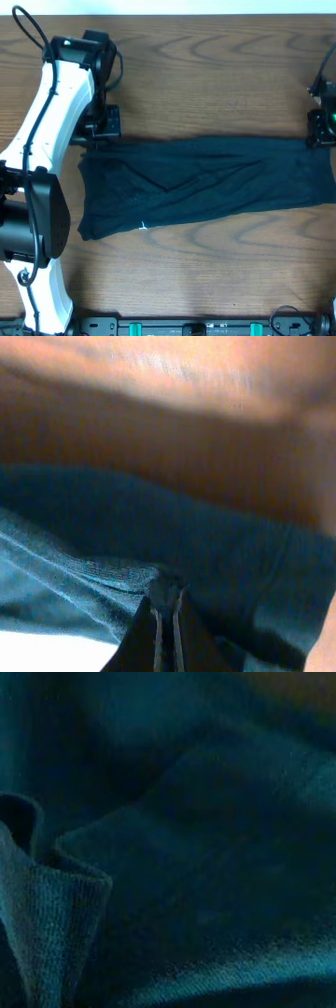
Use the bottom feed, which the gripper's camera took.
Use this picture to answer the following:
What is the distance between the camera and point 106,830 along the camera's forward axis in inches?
7.19

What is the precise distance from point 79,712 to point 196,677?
0.04 metres

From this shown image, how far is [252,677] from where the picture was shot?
17.2 centimetres

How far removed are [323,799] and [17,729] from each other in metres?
0.11

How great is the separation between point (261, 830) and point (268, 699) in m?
0.05

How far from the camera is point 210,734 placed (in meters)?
0.18

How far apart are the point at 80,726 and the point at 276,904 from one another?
9.2 cm

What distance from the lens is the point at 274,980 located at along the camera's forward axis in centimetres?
20.0

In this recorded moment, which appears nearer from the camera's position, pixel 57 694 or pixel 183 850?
pixel 57 694

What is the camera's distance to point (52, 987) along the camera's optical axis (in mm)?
92

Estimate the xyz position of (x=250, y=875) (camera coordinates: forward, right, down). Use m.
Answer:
(0.200, 0.028, 0.012)

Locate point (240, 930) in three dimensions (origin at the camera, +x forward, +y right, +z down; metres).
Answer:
(0.193, 0.024, 0.031)

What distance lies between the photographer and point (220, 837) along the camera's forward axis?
7.72 inches

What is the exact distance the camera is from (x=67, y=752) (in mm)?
173

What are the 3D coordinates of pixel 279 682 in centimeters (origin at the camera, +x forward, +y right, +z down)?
(17.4, 3.3, -4.9)

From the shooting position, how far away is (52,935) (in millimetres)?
93

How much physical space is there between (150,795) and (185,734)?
0.94 inches

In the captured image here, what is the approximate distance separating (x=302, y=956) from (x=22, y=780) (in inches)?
4.47

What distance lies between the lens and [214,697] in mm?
171
